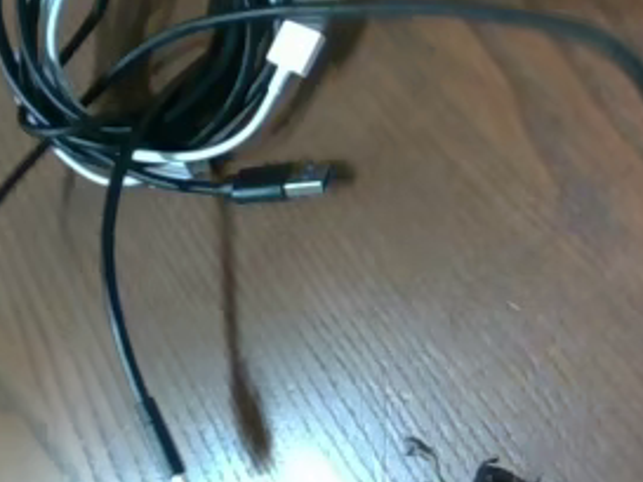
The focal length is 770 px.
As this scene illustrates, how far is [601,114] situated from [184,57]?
0.137 meters

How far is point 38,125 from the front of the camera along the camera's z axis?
0.858 feet

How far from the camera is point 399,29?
25.3 centimetres

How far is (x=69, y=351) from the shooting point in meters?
0.280

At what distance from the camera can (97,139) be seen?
25.8 cm

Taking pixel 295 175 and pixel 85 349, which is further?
pixel 85 349

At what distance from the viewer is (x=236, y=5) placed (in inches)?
10.54

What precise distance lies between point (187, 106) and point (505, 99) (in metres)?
0.097

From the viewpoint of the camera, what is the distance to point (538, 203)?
0.230m

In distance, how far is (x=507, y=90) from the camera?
238 millimetres

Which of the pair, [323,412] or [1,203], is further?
[1,203]

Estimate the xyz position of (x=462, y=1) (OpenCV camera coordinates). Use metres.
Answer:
(0.040, -0.071, 0.247)

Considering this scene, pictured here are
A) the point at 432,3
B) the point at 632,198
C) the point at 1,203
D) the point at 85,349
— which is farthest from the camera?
the point at 1,203

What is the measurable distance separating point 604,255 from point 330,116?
8.9 cm

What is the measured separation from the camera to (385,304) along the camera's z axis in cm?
24.0

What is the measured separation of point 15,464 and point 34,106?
140mm

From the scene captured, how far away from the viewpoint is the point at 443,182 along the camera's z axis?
0.789 feet

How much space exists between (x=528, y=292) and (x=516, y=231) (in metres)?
0.017

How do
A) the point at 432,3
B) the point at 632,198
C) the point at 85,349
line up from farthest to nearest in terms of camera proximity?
the point at 85,349
the point at 432,3
the point at 632,198

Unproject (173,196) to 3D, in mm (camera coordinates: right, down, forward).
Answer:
(-53, -16, 273)

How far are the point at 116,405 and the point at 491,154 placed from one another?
150 mm

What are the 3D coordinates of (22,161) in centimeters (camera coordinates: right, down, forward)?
(-12.3, -3.4, 30.2)

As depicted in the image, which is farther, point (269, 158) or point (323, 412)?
point (269, 158)
